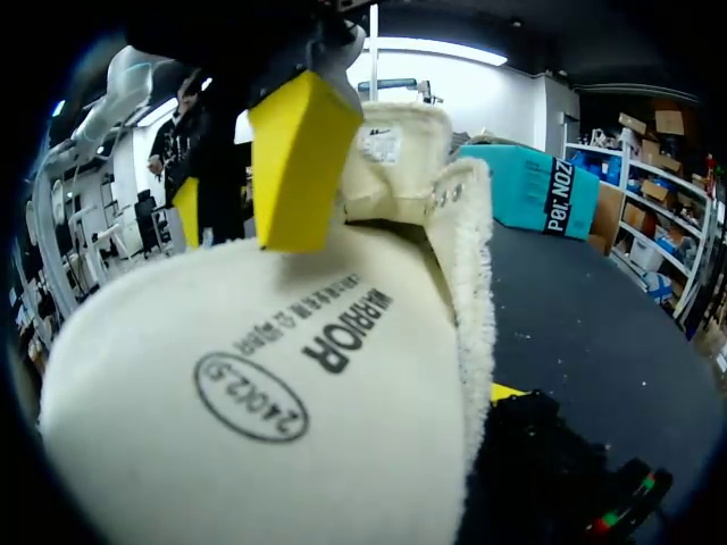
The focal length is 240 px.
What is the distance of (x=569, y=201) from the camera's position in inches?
12.30

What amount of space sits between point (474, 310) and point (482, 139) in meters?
1.93

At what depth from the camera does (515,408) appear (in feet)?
0.20

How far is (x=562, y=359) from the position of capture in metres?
0.12

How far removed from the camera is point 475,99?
2305 mm

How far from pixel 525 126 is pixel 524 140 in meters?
0.24

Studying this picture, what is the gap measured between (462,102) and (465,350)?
11.892ft

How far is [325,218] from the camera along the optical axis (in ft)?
0.17

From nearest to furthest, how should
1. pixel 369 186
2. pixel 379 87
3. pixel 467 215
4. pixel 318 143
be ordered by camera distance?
pixel 318 143 < pixel 467 215 < pixel 369 186 < pixel 379 87

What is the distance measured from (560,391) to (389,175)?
172 mm

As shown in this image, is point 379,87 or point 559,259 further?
point 379,87

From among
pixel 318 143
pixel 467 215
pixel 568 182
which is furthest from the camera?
pixel 568 182

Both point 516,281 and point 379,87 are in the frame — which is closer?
point 516,281

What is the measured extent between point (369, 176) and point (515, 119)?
3.85 metres

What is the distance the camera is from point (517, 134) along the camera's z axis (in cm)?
249.5

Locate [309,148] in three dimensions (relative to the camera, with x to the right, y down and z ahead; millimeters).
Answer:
(-14, -28, 40)

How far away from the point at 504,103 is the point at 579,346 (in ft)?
12.61

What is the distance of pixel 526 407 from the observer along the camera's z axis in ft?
0.20

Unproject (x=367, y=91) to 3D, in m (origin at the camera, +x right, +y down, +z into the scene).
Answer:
(-0.079, -1.383, 1.232)

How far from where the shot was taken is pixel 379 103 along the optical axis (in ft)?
0.41

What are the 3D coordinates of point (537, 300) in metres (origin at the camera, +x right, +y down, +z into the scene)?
(0.141, 0.009, 0.177)

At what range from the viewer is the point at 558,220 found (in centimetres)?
33.6

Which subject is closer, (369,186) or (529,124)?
(369,186)
